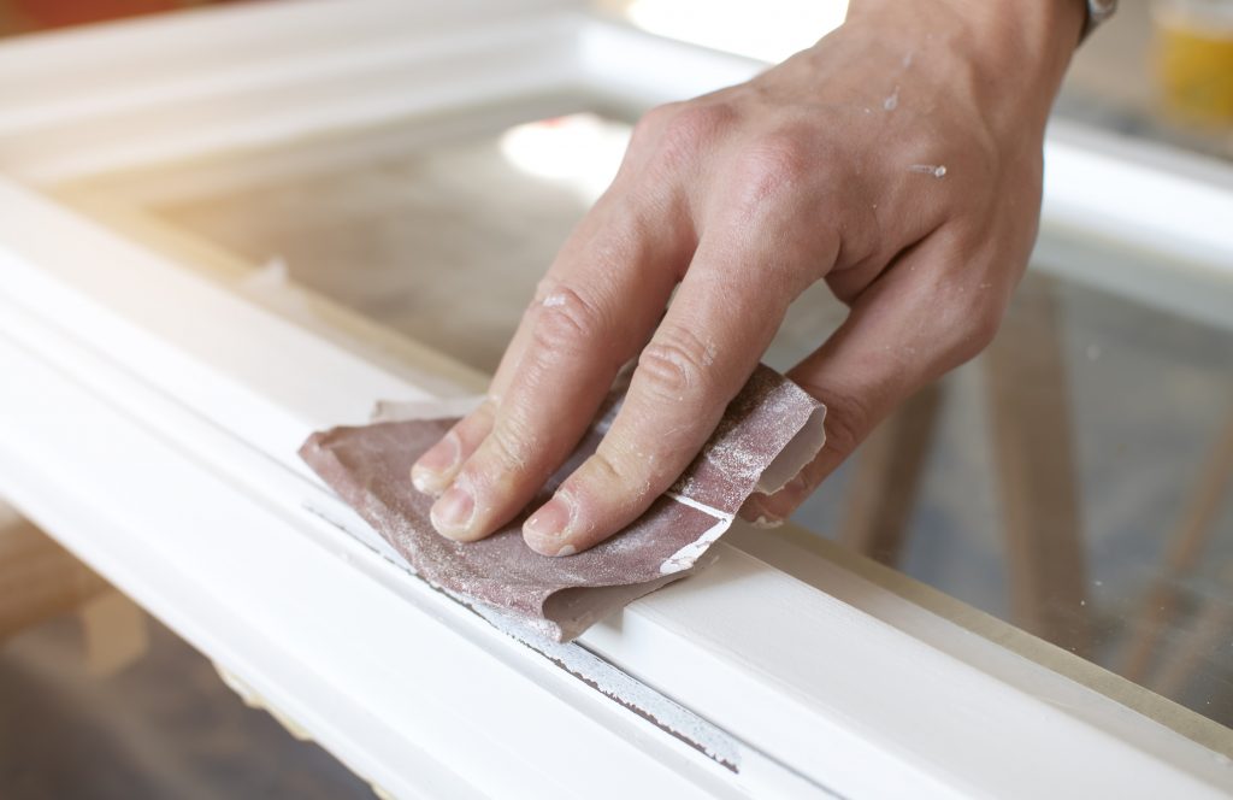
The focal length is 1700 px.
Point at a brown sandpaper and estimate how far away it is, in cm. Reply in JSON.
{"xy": [607, 565], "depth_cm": 38.2}
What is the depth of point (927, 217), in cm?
44.3
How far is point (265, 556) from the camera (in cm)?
42.2
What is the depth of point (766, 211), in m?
0.410
